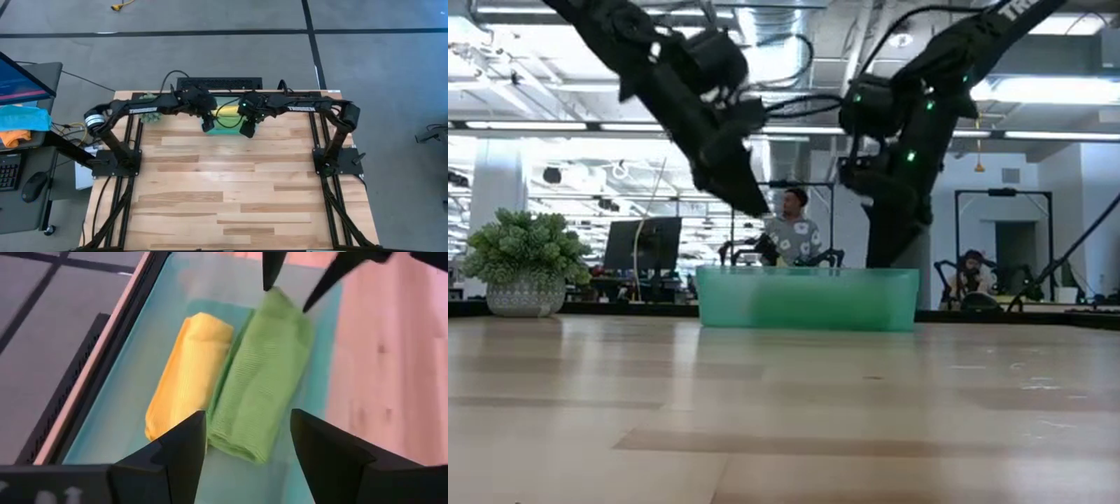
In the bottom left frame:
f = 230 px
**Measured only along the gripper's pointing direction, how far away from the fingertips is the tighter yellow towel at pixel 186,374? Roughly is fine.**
11 centimeters

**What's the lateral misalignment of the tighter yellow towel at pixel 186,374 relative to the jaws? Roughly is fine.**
left by 5 centimeters

